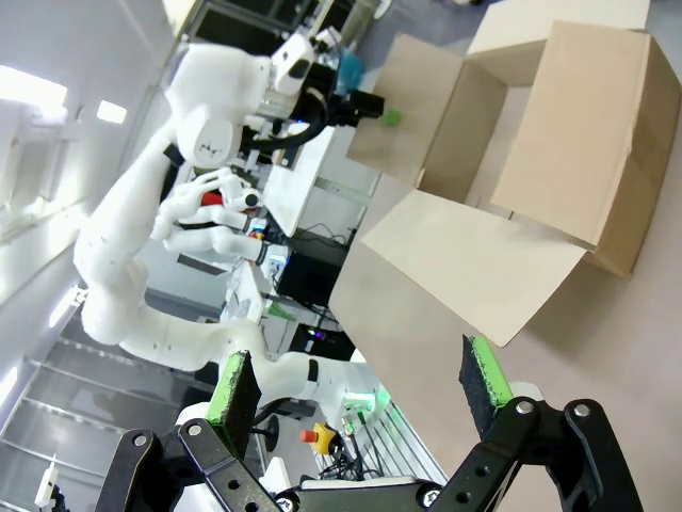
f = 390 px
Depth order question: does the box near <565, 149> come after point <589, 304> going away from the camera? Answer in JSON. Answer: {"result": false}
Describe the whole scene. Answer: A gripper's two black jaws with green pads reach in from the bottom of a tilted view of a lab. An open cardboard box sits on a flat surface on the right, and a white robot arm stands on the left. More robot arms, tables and equipment are in the background.
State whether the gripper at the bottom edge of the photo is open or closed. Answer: The gripper is open.
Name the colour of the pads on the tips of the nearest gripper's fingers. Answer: Bright green
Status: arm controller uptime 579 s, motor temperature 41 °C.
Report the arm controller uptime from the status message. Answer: The arm controller uptime is 579 s.
